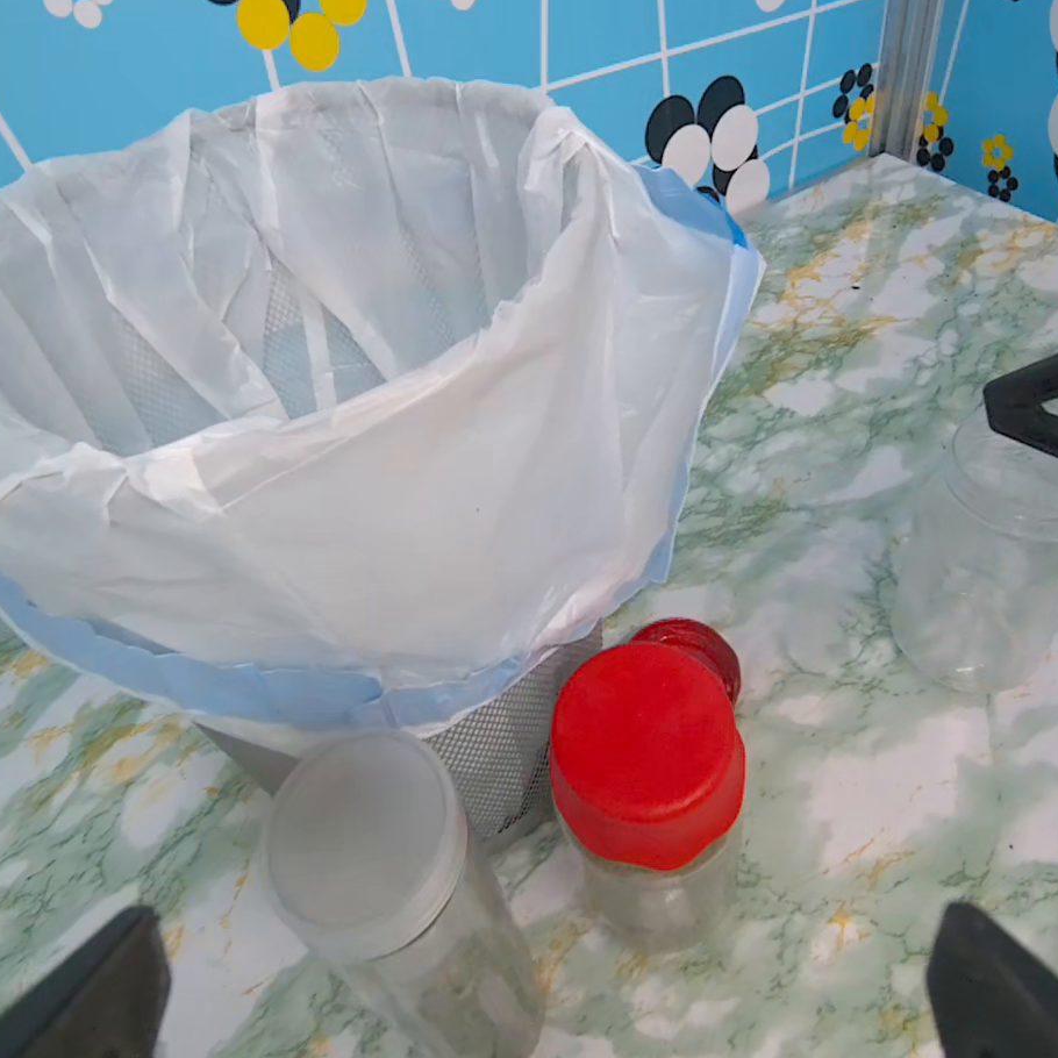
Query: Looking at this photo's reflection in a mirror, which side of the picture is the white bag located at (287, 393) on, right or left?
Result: Right.
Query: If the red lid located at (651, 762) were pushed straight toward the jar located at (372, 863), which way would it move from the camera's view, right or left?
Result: Left.
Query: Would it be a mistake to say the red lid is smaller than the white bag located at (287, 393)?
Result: No.
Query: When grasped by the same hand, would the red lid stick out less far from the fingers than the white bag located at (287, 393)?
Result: Yes.
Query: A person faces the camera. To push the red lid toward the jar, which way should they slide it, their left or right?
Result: Right.
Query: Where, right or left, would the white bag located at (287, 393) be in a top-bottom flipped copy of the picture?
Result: Left.
